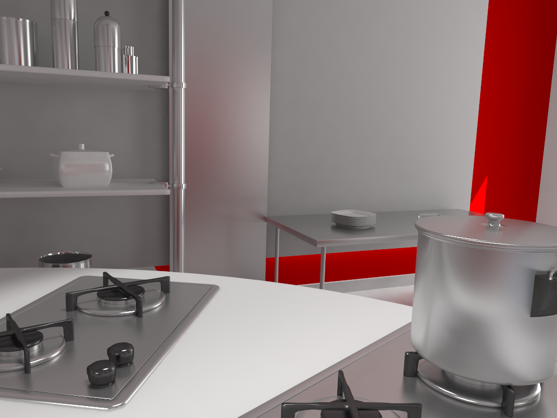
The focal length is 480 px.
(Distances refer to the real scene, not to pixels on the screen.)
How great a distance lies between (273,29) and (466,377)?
2.69 m

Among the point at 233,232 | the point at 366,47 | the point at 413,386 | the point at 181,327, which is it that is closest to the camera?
the point at 413,386

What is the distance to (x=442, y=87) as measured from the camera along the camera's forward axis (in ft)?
11.3

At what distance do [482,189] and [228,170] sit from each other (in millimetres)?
2403

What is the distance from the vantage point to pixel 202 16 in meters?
2.67

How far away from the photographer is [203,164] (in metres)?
2.80

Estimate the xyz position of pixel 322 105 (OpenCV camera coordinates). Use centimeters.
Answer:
(28, -66, 311)

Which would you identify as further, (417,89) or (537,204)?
(537,204)

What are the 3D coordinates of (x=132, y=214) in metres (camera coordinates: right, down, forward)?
(-0.83, 0.03, 2.76)

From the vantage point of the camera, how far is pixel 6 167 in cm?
248

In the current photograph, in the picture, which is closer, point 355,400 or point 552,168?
point 355,400

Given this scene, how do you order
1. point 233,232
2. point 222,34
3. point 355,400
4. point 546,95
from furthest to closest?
point 546,95 → point 233,232 → point 222,34 → point 355,400

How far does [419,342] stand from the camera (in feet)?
1.99

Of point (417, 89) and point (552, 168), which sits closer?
point (417, 89)

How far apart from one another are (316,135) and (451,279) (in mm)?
2630

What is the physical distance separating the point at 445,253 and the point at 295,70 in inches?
103

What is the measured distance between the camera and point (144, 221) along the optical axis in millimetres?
2788

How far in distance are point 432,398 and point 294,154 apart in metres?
2.58

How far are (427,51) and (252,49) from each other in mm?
1317

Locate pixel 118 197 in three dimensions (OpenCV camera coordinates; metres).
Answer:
(-0.90, -0.07, 2.71)

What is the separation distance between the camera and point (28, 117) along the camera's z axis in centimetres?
248

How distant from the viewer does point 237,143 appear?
2.86 meters

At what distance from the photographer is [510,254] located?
1.70 ft
